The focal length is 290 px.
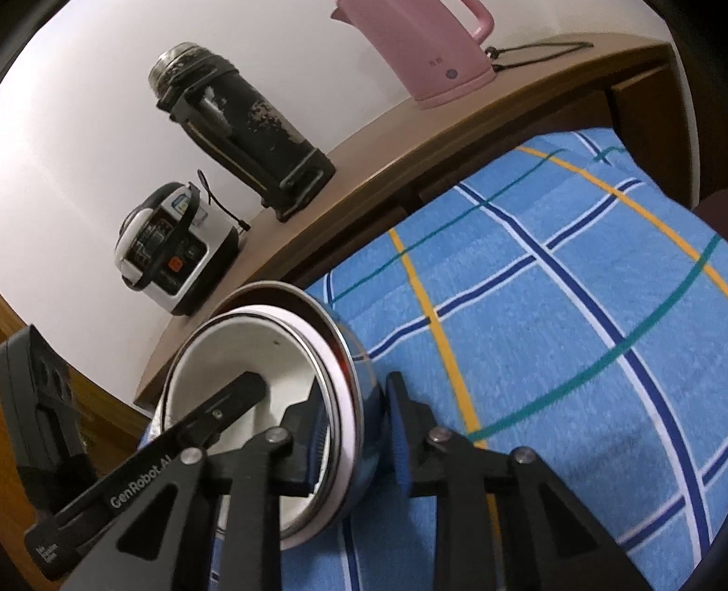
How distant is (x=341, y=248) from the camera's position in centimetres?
31.4

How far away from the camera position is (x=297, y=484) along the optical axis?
0.190 ft

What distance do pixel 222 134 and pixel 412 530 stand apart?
41.1 centimetres

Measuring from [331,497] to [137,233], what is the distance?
0.467 meters

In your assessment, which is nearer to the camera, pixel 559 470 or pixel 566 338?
pixel 559 470

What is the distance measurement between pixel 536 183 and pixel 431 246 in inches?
4.07

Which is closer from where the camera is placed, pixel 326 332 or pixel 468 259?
pixel 326 332

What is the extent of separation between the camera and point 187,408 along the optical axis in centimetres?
12.7

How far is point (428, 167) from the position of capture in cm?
26.4

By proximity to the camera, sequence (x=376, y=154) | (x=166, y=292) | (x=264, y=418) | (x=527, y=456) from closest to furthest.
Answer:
(x=527, y=456)
(x=264, y=418)
(x=376, y=154)
(x=166, y=292)

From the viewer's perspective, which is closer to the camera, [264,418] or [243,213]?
[264,418]

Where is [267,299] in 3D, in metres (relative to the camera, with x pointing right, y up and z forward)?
(-0.044, -0.001, 0.124)

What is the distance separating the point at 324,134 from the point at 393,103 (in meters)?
0.178

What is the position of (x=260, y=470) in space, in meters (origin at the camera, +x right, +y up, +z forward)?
(-0.025, -0.043, 0.056)

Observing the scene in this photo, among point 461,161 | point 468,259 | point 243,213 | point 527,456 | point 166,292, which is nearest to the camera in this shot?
point 527,456

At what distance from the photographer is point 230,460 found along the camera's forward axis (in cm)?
6.5

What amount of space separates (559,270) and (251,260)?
0.363 m

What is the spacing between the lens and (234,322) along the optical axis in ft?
0.398

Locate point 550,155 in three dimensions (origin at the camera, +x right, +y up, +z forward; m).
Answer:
(0.162, 0.124, 0.184)

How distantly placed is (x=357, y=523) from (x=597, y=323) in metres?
0.155

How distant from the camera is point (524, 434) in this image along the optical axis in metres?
0.096

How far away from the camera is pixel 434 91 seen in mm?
310

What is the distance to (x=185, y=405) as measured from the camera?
126 millimetres
